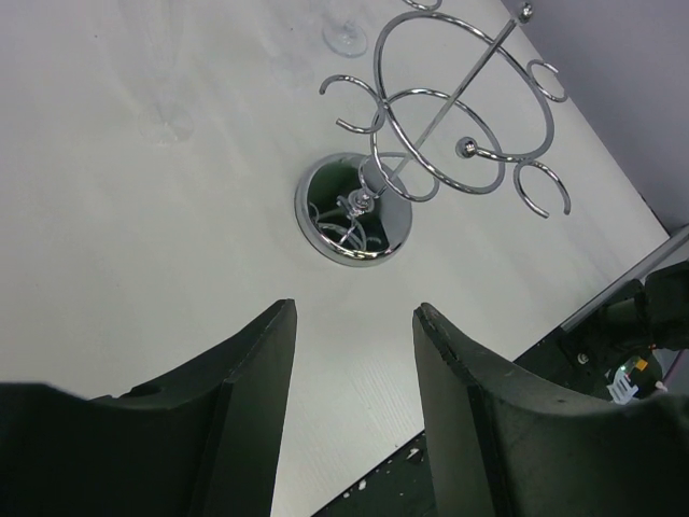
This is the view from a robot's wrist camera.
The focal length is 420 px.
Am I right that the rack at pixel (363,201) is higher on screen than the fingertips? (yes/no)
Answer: Yes
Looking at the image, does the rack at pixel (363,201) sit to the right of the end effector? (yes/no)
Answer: Yes
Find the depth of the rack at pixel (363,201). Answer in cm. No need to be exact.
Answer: About 50 cm
